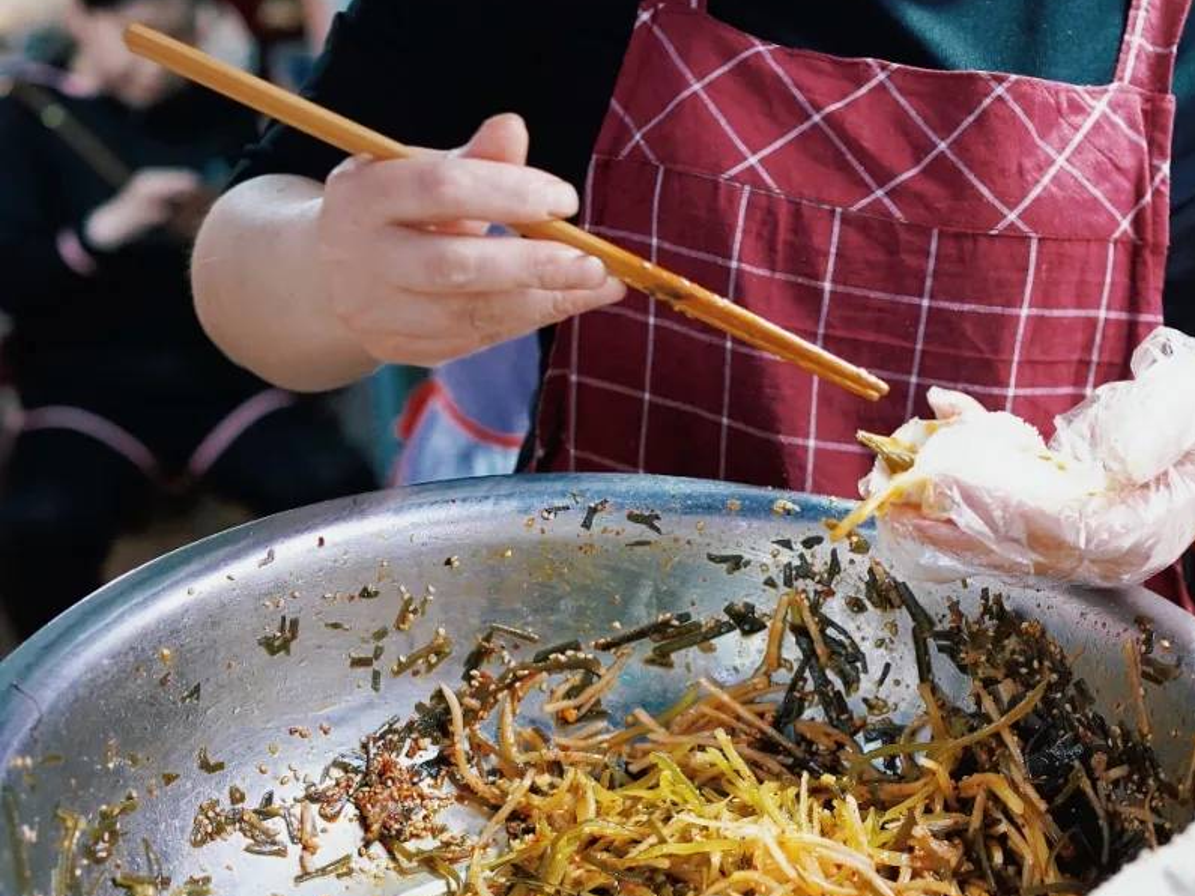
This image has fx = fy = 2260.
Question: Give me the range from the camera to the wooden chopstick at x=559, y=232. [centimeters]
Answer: Roughly 67.6 centimeters.

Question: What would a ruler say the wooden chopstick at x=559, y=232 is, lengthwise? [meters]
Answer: About 0.250 meters, I think.

